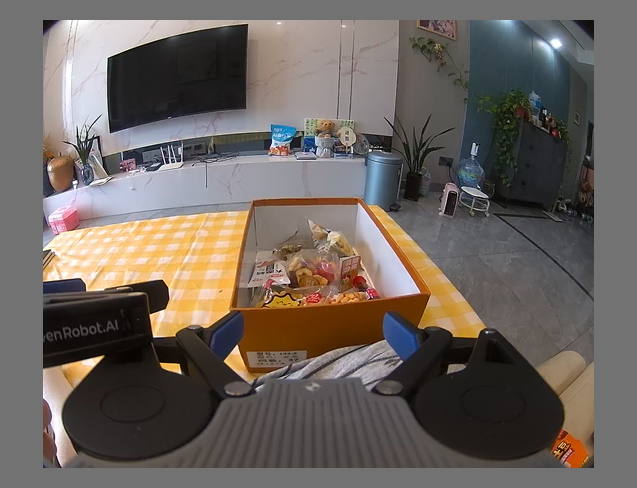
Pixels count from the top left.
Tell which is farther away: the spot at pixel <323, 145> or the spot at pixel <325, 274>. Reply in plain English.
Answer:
That's the spot at pixel <323, 145>.
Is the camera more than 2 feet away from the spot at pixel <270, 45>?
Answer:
Yes
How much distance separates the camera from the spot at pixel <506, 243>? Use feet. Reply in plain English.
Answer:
4.6 feet from the camera.
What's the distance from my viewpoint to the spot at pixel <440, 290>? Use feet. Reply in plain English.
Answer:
Looks like 1.4 feet.
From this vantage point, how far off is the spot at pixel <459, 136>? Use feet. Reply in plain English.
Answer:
6.3 feet, roughly.
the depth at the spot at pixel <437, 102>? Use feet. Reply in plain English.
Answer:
The spot at pixel <437, 102> sits about 5.8 feet away.
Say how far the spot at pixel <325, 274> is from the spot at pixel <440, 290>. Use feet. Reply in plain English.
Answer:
Roughly 0.7 feet in a straight line.
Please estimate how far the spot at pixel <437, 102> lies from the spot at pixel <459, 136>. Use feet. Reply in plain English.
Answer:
1.3 feet
